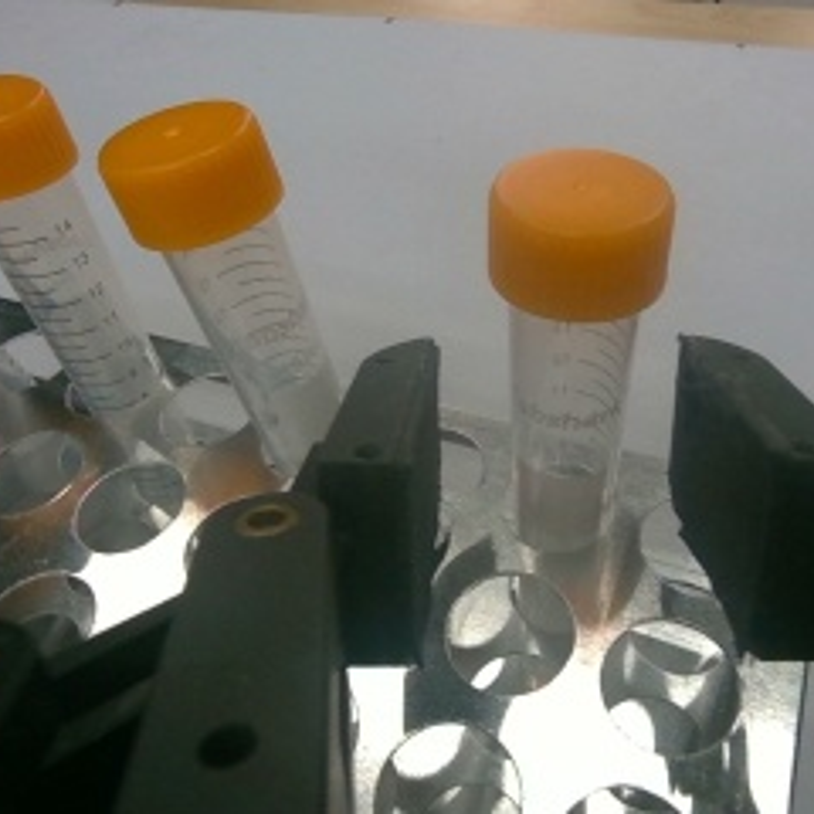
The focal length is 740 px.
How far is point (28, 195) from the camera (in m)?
0.110
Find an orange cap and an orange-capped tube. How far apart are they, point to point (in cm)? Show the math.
Orange cap: at (188, 167), depth ~ 8.8 cm
Orange-capped tube: at (581, 201), depth ~ 8.2 cm
Difference across the image ~ 4.7 cm
Depth difference = 8.8 - 8.2 = 0.6 cm
Total distance = sqrt(difference across the image**2 + depth difference**2) = sqrt(4.7**2 + 0.6**2) = 4.7 cm
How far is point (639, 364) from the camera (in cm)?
23.9
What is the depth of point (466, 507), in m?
0.122
